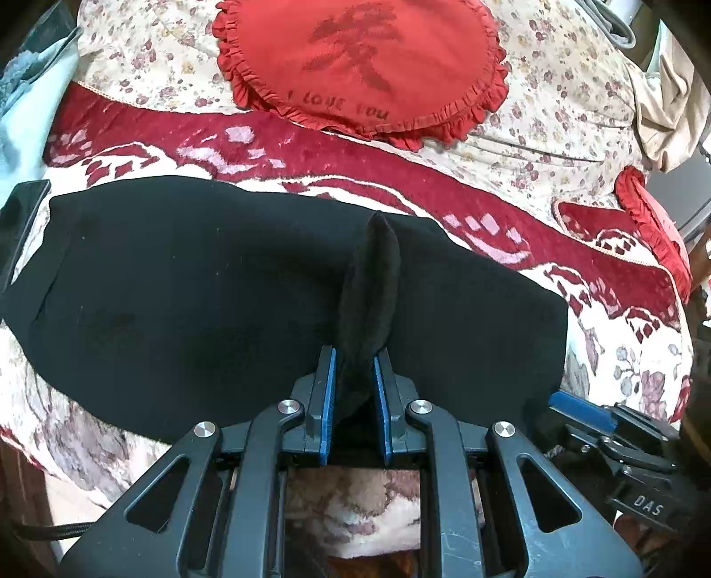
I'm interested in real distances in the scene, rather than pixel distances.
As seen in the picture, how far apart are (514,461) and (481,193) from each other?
314 mm

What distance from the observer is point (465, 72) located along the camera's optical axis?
10.17 inches

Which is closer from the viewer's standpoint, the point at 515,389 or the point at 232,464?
the point at 232,464

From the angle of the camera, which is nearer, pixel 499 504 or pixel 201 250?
pixel 499 504

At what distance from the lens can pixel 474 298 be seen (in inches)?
5.81

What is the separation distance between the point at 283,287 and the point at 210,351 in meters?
0.046

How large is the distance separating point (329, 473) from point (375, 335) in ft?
0.275

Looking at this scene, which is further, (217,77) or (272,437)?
(217,77)

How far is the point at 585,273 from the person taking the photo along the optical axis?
0.291 metres

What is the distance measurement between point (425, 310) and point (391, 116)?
0.988ft

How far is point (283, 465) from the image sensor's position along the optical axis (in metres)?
0.062

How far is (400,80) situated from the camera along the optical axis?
0.267 m

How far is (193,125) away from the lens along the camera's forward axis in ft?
0.720

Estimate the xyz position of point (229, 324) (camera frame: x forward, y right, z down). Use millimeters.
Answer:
(115, -56, 15)

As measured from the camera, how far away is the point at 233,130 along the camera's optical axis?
20.3 centimetres

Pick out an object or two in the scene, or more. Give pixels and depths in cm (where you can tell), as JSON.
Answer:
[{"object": "red heart-shaped frilled cushion", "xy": [365, 62], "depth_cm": 24.7}, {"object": "red-and-white blanket", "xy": [622, 356]}, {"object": "floral bedspread", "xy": [556, 111]}]

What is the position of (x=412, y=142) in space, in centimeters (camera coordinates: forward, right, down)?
(37.4, 9.3, -23.2)

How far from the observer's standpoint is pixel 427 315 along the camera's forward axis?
0.138m
